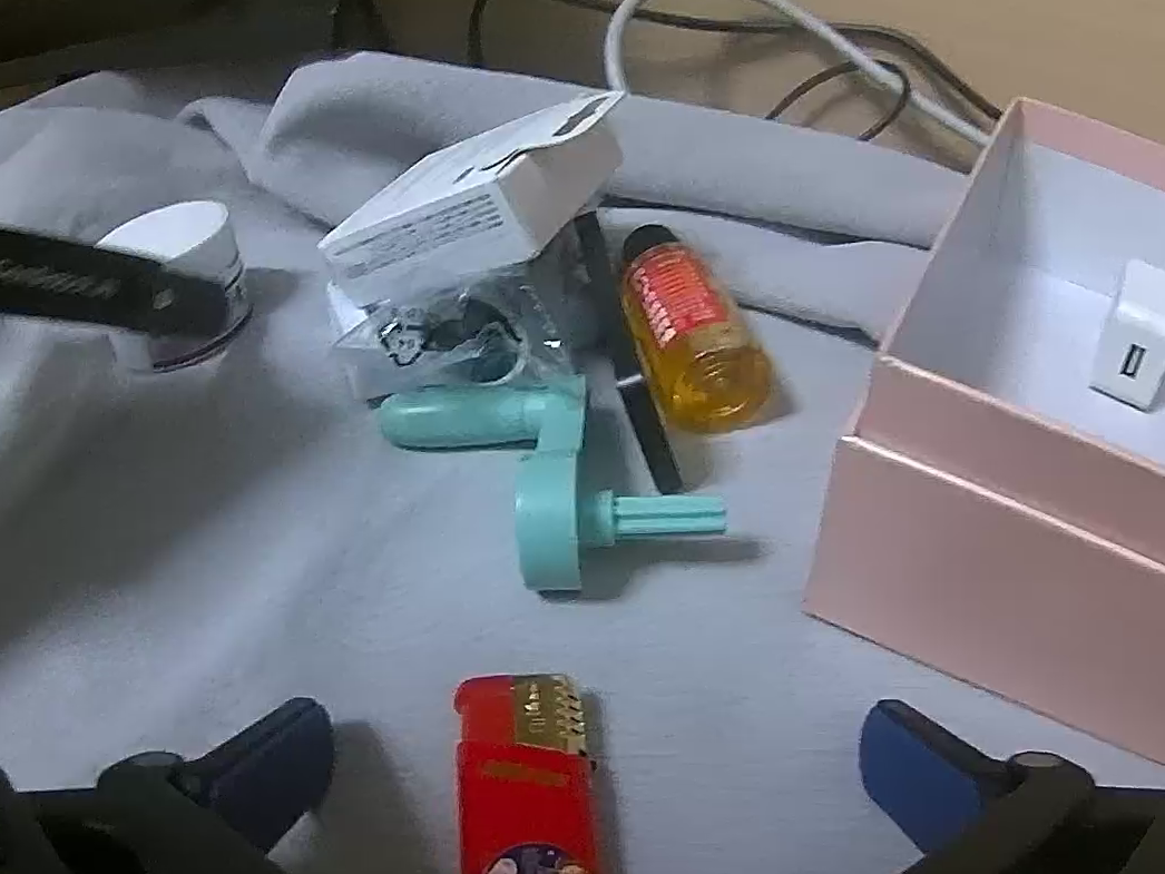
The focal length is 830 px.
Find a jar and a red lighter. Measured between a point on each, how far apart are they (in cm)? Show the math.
Jar: pixel (187, 238), depth ≈ 22.9 cm
Red lighter: pixel (531, 820), depth ≈ 13.6 cm
Offset across the image ≈ 18.6 cm
Depth offset = 22.9 − 13.6 = 9.3 cm
Total distance = √(offset across the image² + depth offset²) = √(18.6² + 9.3²) = 20.8 cm
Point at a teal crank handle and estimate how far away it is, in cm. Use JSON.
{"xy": [570, 499], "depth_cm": 17.2}
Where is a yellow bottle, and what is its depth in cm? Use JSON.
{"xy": [692, 332], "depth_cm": 21.5}
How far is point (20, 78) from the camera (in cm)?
36.2
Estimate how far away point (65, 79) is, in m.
0.351
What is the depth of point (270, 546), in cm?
19.6
